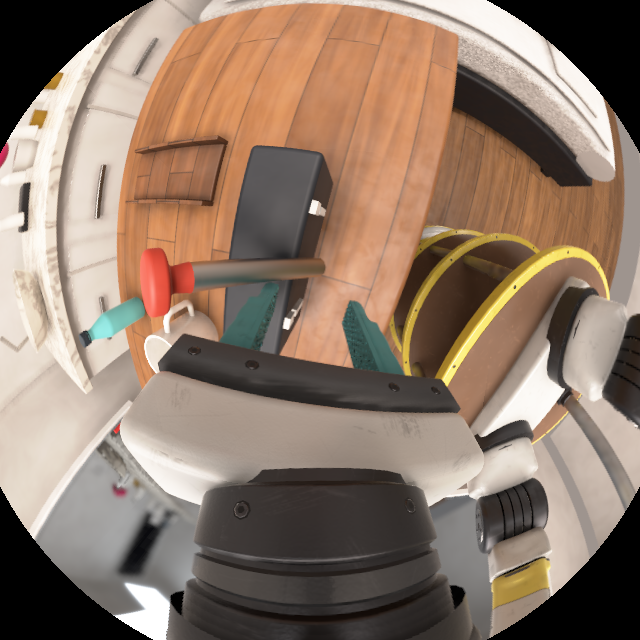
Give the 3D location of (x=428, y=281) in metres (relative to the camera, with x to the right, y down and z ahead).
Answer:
(0.245, -0.087, 0.445)

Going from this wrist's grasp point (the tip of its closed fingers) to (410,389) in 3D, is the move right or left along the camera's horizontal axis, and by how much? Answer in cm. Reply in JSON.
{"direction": "right", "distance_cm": 4.1}

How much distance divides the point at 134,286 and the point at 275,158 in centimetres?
46.1

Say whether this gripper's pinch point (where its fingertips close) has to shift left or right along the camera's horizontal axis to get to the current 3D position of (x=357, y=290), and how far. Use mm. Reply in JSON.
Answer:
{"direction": "right", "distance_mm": 64}

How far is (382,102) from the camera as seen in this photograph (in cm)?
19.6

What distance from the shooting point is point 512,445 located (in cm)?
22.1

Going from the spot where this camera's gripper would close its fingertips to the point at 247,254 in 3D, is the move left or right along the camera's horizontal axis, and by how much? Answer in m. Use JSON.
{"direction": "left", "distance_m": 0.061}

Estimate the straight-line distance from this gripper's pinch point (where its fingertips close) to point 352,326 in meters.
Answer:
0.044

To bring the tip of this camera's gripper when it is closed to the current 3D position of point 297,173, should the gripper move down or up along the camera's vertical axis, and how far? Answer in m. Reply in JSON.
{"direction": "up", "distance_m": 0.111}

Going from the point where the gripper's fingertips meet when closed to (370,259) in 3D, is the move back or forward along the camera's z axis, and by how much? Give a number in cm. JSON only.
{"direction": "forward", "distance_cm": 11.7}

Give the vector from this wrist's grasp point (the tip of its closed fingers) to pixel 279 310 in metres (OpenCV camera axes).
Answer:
(-0.032, 0.004, 0.024)

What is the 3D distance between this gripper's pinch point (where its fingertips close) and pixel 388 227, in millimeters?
184

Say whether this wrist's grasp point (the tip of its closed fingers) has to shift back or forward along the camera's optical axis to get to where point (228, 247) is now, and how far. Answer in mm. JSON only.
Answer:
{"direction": "forward", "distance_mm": 134}

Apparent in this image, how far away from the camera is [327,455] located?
0.044 m

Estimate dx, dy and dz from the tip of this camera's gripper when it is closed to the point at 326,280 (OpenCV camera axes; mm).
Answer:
(17, -46, 138)

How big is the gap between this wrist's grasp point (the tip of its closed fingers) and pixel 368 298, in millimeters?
164

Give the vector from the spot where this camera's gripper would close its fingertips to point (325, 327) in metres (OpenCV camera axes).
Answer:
(0.016, 0.025, 0.170)

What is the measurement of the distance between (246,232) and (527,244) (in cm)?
63.9

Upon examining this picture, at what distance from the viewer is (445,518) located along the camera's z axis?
69.4 cm

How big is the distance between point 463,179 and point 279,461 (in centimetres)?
135.0
